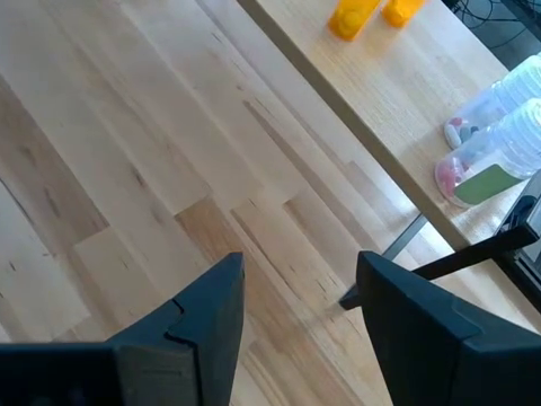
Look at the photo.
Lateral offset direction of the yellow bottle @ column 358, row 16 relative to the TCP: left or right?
right
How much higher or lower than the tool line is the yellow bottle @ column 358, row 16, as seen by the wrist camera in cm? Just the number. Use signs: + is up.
8.6
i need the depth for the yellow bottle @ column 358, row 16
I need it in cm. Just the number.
23.2
